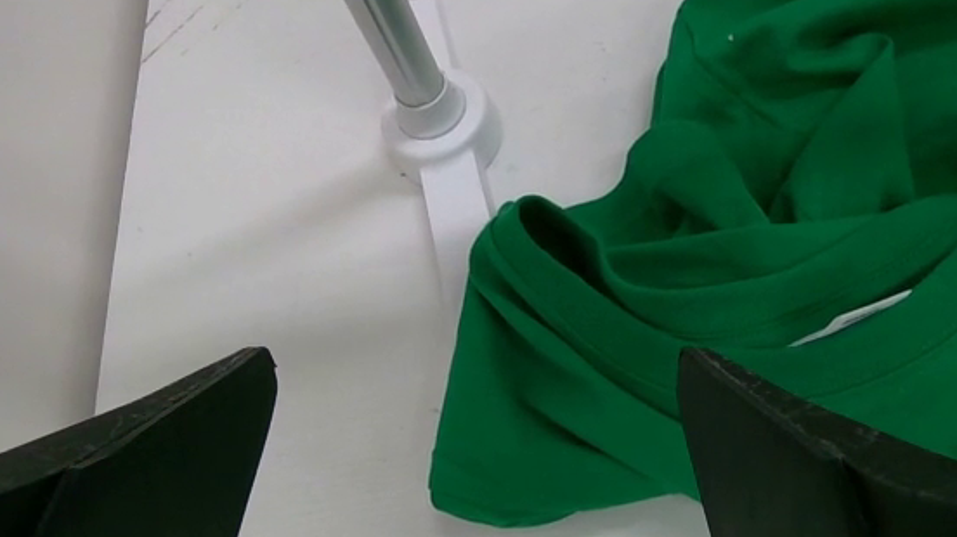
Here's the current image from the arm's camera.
Would tapping the white label at (x=852, y=317) from the left move it closer to the middle of the image?
No
Suppose the picture is rotated 270 degrees clockwise. Is the t-shirt at (x=841, y=156) then in the bottom or top half?
Top
Which half of the photo should I crop off to remove the white label at (x=852, y=317), left or right?
Right
